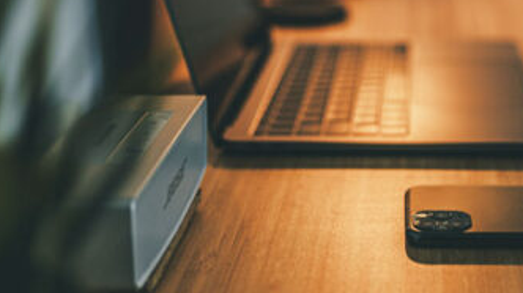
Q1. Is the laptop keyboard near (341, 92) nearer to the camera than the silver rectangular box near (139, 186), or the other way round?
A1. the silver rectangular box

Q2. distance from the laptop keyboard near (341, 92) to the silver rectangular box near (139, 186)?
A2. 26.9 centimetres

